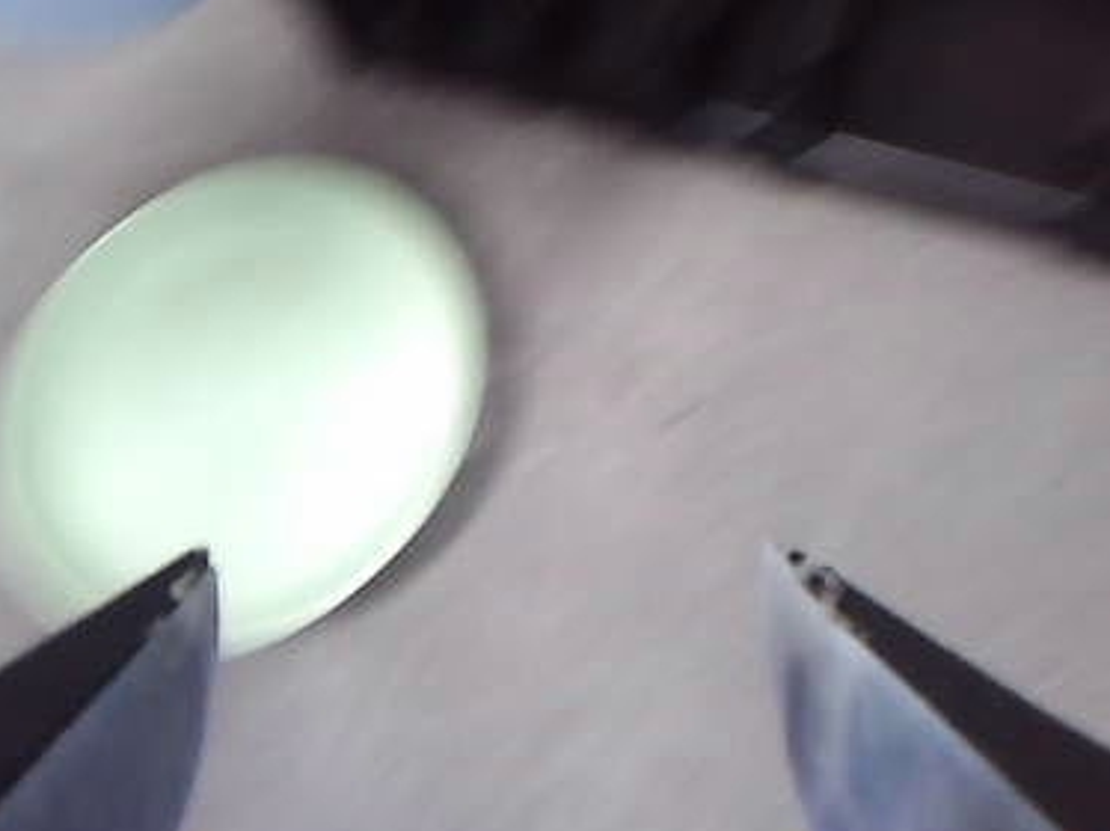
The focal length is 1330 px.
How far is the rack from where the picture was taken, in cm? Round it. about 51 centimeters
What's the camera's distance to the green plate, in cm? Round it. about 54 centimeters
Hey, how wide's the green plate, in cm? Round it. about 23 centimeters
